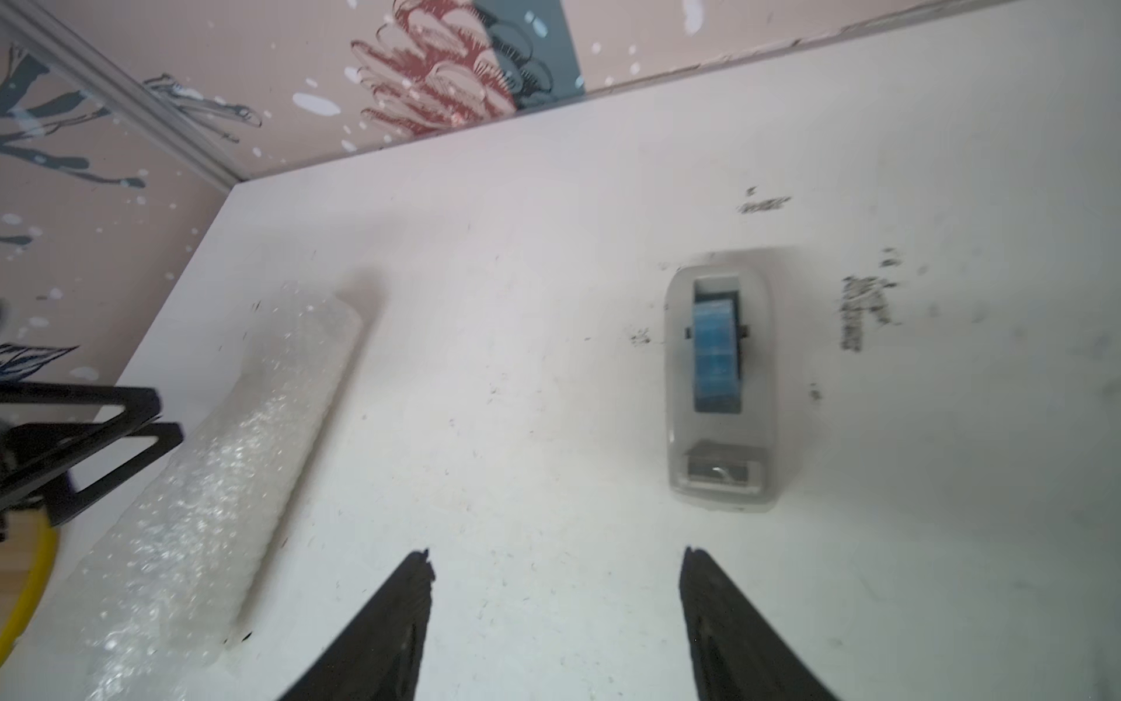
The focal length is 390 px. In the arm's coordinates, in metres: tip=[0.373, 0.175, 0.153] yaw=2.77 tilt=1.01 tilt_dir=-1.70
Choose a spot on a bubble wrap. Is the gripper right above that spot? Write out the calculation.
Bubble wrap: at (138, 617)
Where the gripper would land: (650, 575)
Error right in the picture: about -0.324 m
Error up in the picture: about -0.025 m
Picture right, in the arm's axes = (cos(yaw), sin(yaw)) = (cos(2.77), sin(2.77)) = (-0.932, 0.363)
Picture up, in the arm's axes = (-sin(yaw), cos(yaw)) = (-0.363, -0.932)
Move = error right * picture right + error up * picture up = -0.324 * (-0.932, 0.363) + (-0.025) * (-0.363, -0.932) = (0.311, -0.094) m
New position = tip + move = (0.373, 0.175) + (0.311, -0.094) = (0.684, 0.081) m
Distance to move = sqrt(0.311^2 + (-0.094)^2) = 0.325 m
Lined up (within 0.02 m)? 0.325 >= 0.02, so no
